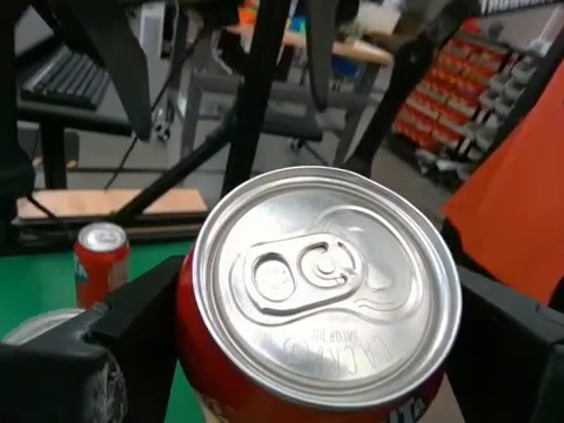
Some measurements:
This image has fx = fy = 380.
In terms of distance to the camera, which is greater: point (461, 381) or point (408, 174)? point (408, 174)
Camera-to-point (230, 308) range? Answer in cm. 6.9
Compute the depth of point (523, 207) in camera coordinates. Answer in cm. 199.2
Can you see whether point (384, 255) or point (531, 261) is farther from the camera? point (531, 261)
